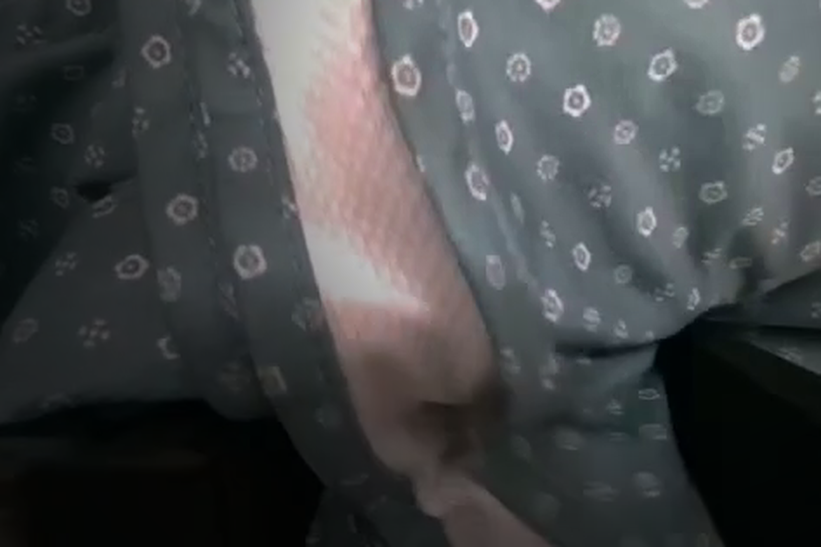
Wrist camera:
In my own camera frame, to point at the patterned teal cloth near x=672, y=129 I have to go up.
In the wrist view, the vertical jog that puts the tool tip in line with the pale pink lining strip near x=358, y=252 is 2.9 centimeters up.
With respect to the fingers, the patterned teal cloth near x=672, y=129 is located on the right.
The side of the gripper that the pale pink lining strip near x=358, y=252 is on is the left.
